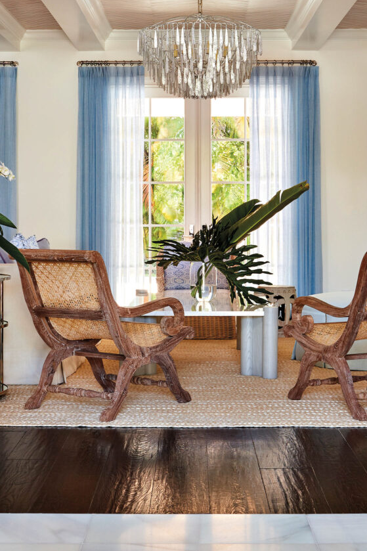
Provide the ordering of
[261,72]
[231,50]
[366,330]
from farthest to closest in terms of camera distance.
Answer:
[261,72] > [231,50] > [366,330]

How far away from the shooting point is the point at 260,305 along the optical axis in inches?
203

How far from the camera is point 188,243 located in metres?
8.88

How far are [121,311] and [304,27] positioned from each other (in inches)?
133

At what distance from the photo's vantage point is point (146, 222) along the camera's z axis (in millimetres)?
8555

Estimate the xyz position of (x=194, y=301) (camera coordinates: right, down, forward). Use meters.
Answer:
(0.07, 0.15, 5.53)

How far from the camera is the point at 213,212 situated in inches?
337

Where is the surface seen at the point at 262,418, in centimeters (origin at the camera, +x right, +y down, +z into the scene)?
(40, 71, 469)

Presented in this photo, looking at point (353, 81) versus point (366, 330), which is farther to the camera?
point (353, 81)

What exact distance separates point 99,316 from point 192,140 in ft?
13.9

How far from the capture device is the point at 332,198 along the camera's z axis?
8357 millimetres

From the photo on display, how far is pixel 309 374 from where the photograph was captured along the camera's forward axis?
16.6ft

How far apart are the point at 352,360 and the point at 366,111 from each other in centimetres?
364

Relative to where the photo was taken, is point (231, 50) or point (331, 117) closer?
point (231, 50)

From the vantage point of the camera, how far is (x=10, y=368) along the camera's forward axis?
5.36 m

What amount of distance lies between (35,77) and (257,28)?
2157 mm

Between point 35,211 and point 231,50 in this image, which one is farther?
point 35,211

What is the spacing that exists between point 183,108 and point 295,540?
6037 millimetres

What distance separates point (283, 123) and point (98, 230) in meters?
2.01

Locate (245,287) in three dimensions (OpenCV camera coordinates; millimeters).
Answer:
(355, 63, 5168)

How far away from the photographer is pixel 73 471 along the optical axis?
377cm

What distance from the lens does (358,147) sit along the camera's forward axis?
8.33 metres

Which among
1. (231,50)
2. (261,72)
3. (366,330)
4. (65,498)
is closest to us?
(65,498)
